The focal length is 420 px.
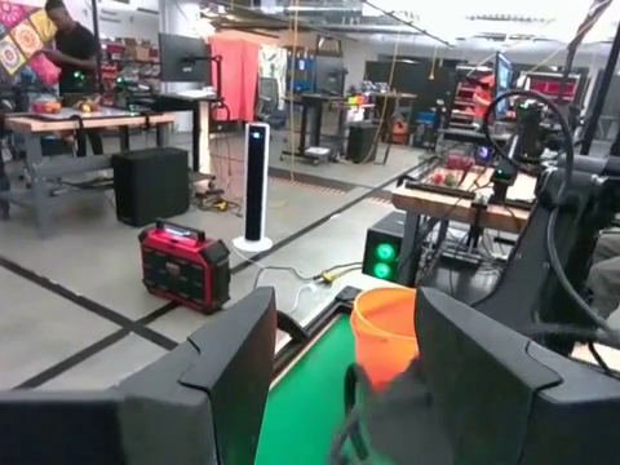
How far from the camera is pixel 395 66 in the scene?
17.923ft

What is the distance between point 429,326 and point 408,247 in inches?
74.22

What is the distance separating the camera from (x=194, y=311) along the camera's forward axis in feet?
7.591

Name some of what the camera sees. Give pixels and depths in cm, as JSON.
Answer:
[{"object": "red case", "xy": [184, 264], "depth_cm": 221.8}, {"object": "person", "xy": [71, 52], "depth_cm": 376.8}]

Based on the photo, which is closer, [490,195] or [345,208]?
[490,195]

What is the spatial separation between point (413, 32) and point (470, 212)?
14.361ft

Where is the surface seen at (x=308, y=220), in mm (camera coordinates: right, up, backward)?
(-19, 112, -3886)

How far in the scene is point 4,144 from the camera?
3370 mm

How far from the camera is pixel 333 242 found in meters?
3.433

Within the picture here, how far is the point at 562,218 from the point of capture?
1.210ft

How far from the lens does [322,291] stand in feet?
8.724

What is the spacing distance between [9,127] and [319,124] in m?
3.657

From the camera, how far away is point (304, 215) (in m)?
3.996

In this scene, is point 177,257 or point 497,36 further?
point 497,36

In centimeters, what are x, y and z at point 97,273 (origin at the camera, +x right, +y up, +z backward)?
(-135.1, -25.9, -265.4)

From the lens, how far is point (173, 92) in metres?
3.812

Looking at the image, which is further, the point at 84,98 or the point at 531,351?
the point at 84,98

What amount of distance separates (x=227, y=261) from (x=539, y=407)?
224.6cm
